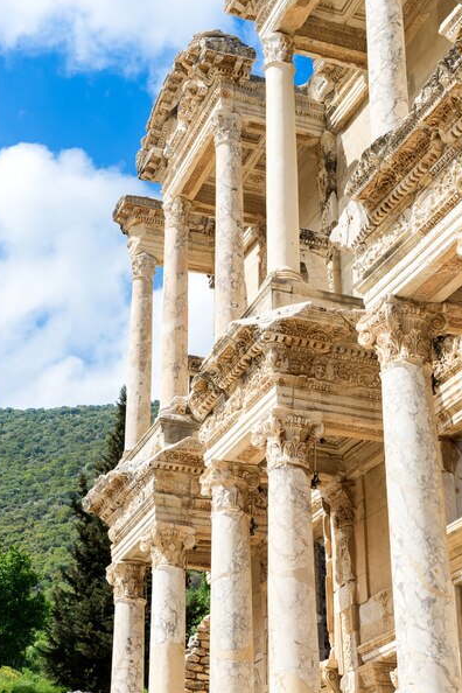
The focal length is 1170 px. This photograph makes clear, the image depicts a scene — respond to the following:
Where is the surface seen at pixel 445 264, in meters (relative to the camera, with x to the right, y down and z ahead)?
(2.15, -0.83, 11.70)

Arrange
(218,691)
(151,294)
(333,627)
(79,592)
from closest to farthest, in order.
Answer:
1. (218,691)
2. (333,627)
3. (151,294)
4. (79,592)

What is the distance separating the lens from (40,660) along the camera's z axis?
135 ft

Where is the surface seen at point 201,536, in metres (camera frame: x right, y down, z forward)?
(-0.52, 3.33, 20.44)

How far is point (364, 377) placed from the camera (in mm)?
15843

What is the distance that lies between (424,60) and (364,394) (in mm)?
5665

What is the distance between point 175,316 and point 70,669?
59.9 ft

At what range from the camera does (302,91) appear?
2236 centimetres

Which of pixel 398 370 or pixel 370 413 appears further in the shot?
pixel 370 413

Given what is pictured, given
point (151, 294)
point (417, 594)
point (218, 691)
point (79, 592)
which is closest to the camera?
point (417, 594)

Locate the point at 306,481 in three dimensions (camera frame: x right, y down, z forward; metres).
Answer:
(0.98, 1.75, 15.16)

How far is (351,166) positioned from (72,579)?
20.8 meters

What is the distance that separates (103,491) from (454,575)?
25.7 ft

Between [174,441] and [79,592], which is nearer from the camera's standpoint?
[174,441]

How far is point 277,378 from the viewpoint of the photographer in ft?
50.2

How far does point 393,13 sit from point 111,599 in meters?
25.1

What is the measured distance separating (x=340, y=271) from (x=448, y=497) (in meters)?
4.92

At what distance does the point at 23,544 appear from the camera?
79.3 meters

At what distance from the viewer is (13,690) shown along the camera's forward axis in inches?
1647

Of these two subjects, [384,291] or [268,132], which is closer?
[384,291]

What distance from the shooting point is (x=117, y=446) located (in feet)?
122

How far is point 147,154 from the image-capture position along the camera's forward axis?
2317cm

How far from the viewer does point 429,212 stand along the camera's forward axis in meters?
11.6
